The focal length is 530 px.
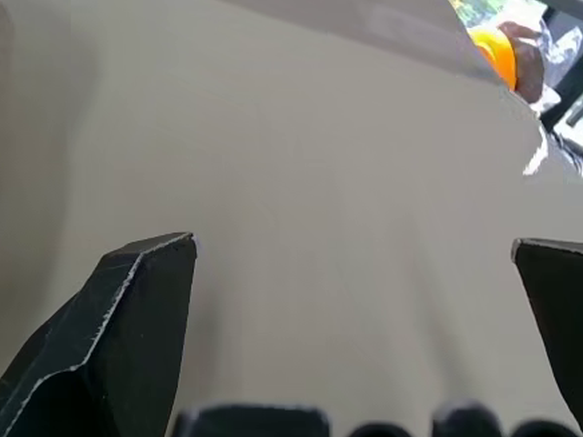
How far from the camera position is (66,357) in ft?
0.200

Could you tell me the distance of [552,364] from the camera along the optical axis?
91mm

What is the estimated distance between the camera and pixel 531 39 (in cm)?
78.7

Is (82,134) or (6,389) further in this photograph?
(82,134)

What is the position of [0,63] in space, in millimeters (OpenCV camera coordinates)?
(-81, -43, 152)

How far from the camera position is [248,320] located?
5.37 inches

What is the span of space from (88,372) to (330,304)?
10.0 centimetres

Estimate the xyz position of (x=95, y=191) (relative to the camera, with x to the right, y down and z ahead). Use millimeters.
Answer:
(-52, -7, 144)

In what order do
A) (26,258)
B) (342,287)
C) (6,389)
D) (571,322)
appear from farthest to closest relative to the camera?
(342,287) → (26,258) → (571,322) → (6,389)

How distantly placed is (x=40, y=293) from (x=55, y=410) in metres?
0.058

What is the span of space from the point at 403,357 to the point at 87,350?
0.346 feet

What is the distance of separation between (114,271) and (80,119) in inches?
3.87

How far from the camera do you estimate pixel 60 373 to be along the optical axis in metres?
0.059

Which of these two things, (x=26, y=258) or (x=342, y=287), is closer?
(x=26, y=258)

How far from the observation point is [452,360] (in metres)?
0.154

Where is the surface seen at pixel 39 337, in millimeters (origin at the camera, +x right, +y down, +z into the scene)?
(-31, 15, 66)

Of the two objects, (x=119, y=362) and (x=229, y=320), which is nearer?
(x=119, y=362)

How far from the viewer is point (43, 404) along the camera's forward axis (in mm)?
59

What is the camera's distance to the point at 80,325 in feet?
0.215

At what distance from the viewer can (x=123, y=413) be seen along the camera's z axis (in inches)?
2.61

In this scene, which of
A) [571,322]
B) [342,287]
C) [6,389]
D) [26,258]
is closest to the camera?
[6,389]

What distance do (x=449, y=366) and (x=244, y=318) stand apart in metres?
0.063

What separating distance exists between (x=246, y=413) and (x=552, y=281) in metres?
0.061
